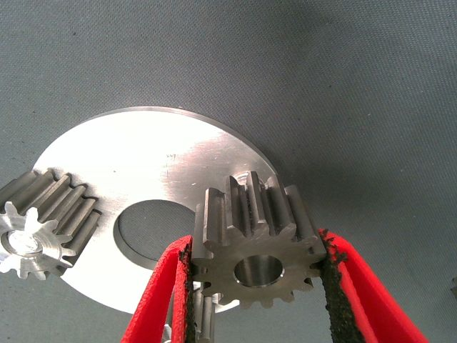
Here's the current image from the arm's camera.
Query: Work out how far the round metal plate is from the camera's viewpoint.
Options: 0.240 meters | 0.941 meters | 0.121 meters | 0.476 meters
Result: 0.121 meters
